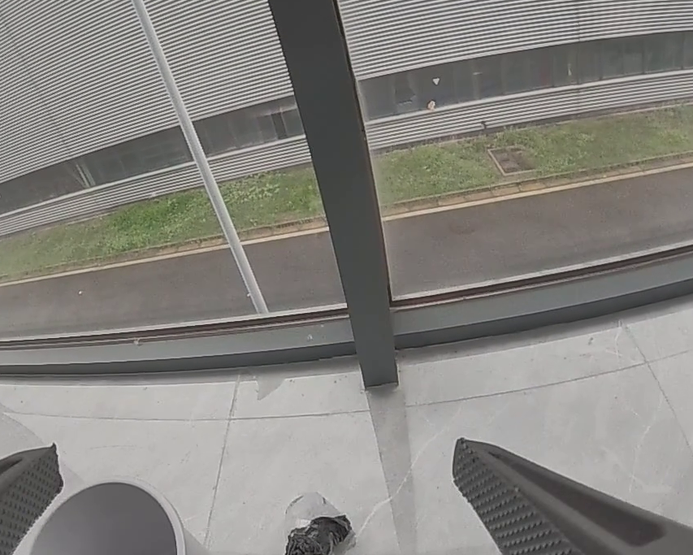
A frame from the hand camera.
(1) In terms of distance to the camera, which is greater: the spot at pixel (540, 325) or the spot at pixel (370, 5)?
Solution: In terms of distance to the camera, between the spot at pixel (540, 325) and the spot at pixel (370, 5) the larger belongs to the spot at pixel (540, 325).
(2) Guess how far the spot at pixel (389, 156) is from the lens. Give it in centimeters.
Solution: The camera depth at the spot at pixel (389, 156) is 64.4 centimeters.
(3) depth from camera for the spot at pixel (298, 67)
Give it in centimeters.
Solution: Along the camera's viewing axis, the spot at pixel (298, 67) is 41.9 centimeters out.
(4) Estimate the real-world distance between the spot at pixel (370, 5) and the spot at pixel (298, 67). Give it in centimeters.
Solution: The direct distance between the spot at pixel (370, 5) and the spot at pixel (298, 67) works out to 17.0 centimeters.
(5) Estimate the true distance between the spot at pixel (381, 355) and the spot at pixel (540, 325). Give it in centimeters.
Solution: The segment joining the spot at pixel (381, 355) and the spot at pixel (540, 325) has a length of 33.0 centimeters.
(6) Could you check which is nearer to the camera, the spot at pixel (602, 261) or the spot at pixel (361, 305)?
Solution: Between the spot at pixel (361, 305) and the spot at pixel (602, 261), the nearer to the camera turns out to be the spot at pixel (361, 305).
